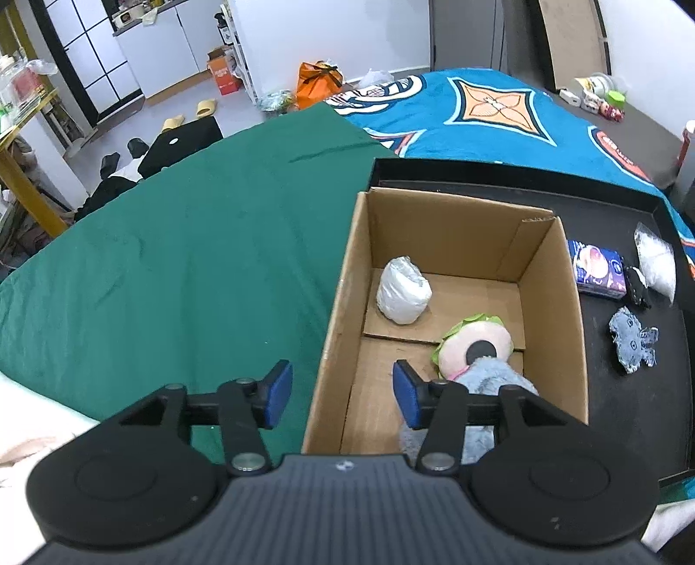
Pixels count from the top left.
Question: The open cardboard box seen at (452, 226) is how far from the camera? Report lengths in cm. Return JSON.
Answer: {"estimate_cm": 21.5}

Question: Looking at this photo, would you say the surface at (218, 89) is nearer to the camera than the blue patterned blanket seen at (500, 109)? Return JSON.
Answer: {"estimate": false}

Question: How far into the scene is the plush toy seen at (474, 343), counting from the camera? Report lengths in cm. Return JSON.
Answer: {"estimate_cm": 20.0}

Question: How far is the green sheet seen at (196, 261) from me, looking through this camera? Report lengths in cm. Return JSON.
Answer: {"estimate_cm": 33.8}

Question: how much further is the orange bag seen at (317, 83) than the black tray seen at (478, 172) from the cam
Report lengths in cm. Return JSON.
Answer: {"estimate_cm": 72.2}

